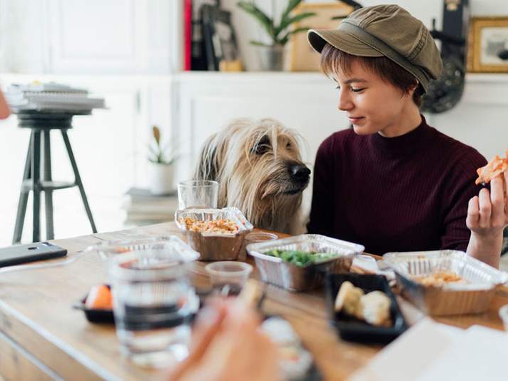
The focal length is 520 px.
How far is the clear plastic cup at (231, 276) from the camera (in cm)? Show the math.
Edge pixels: (204, 270), (253, 270)
True size ≈ 9.4 cm
Size in pixels = 253 - 204 = 49 px
Depth = focal length · true size / size in pixels = 520 · 9.4 / 49 = 99.8 cm
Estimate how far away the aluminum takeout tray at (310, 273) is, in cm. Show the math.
Edge pixels: (257, 269), (364, 249)
True size ≈ 23.8 cm
Size in pixels = √((364 - 257)² + (269 - 249)²) = 109 px
Depth = focal length · true size / size in pixels = 520 · 23.8 / 109 = 113.5 cm
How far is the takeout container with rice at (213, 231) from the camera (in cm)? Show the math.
Edge pixels: (176, 225), (252, 225)
True size ≈ 19.3 cm
Size in pixels = 252 - 176 = 76 px
Depth = focal length · true size / size in pixels = 520 · 19.3 / 76 = 132.1 cm
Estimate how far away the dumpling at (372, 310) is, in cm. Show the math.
Edge pixels: (374, 290), (374, 325)
True size ≈ 6.1 cm
Size in pixels = 325 - 290 = 35 px
Depth = focal length · true size / size in pixels = 520 · 6.1 / 35 = 90.6 cm
